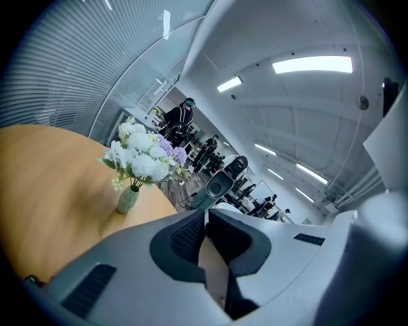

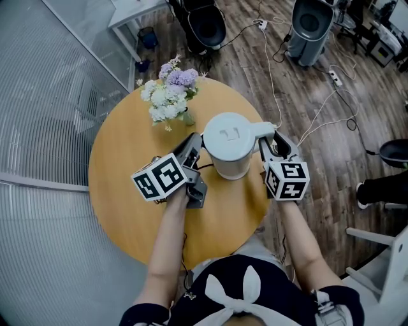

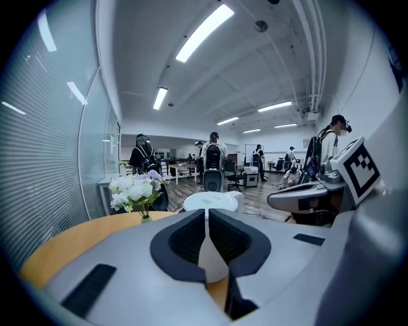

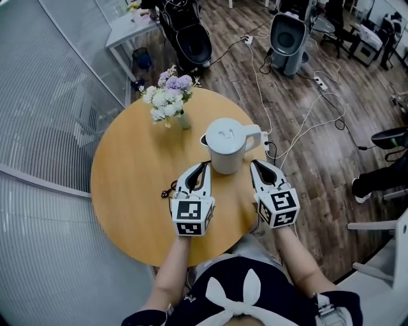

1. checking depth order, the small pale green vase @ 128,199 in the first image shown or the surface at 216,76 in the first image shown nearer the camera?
small pale green vase @ 128,199 in the first image shown
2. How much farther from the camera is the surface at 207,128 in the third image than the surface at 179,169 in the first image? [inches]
190.7
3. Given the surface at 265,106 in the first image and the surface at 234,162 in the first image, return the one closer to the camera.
surface at 234,162 in the first image
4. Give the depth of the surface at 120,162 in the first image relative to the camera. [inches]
5.6
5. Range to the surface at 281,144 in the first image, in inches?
141.1
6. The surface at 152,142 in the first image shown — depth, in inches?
7.7
